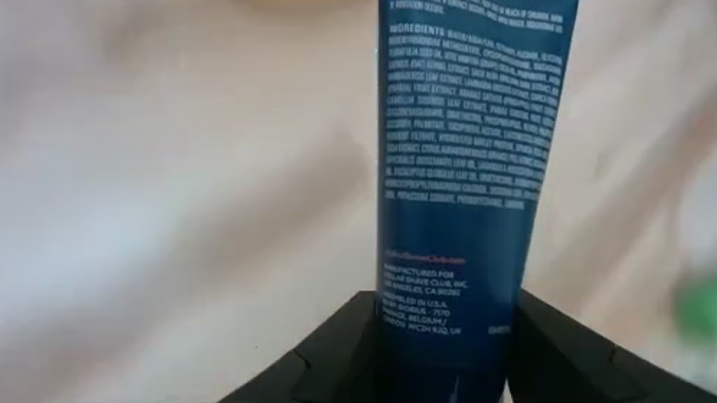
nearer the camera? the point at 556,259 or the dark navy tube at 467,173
That's the dark navy tube at 467,173.
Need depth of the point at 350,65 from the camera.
Close to 9.8 inches.
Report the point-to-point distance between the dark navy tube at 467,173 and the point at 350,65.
About 7.2 inches apart.
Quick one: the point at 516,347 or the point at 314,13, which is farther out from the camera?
It's the point at 314,13.
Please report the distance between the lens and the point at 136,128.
About 7.9 inches.
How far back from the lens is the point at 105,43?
8.2 inches, roughly.
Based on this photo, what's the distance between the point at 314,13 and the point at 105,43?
They're about 3.9 inches apart.
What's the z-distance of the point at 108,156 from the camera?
About 7.7 inches.
